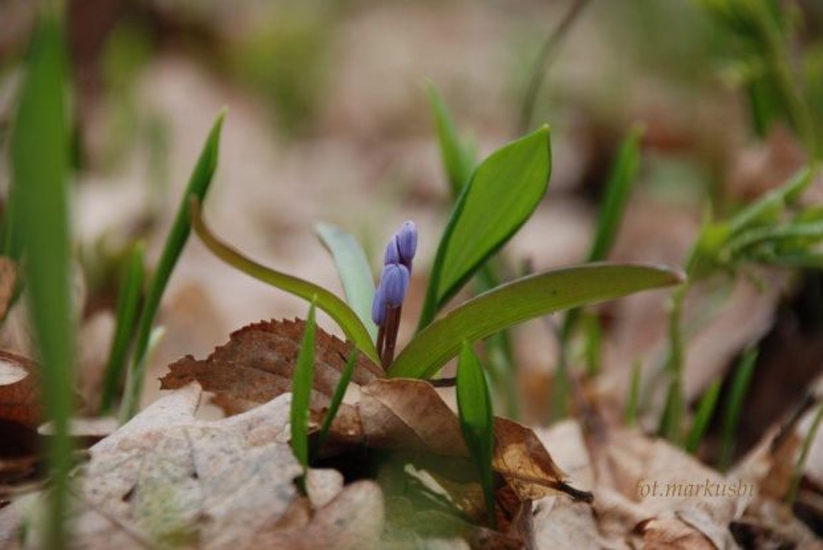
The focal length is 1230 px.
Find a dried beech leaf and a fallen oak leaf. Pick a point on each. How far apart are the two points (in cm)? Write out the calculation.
Dried beech leaf: at (270, 366), depth ≈ 23.8 cm
Fallen oak leaf: at (442, 435), depth ≈ 23.0 cm
Difference in the image plane ≈ 3.5 cm
Depth difference = 23.8 − 23.0 = 0.8 cm
Straight-line distance = √(difference in the image plane² + depth difference²) = √(3.5² + 0.8²) = 3.6 cm
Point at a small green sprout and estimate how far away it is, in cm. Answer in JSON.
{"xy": [477, 421], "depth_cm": 22.1}
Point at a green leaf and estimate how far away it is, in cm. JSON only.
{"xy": [48, 239], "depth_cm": 17.7}
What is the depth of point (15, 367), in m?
0.238
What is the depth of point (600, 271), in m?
0.214
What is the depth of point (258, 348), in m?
0.237
